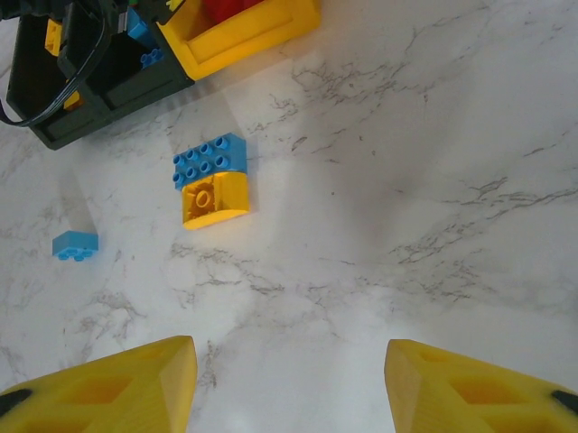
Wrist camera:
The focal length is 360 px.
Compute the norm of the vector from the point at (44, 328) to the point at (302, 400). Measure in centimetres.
34.8 cm
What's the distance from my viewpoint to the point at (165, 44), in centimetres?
28.6 cm from the camera.
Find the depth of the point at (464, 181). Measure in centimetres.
Depth: 19.7 cm.
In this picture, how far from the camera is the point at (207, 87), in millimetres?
The camera is 331 mm from the point at (207, 87).
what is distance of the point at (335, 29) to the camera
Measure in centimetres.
Close to 26.3 cm.
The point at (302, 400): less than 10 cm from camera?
No
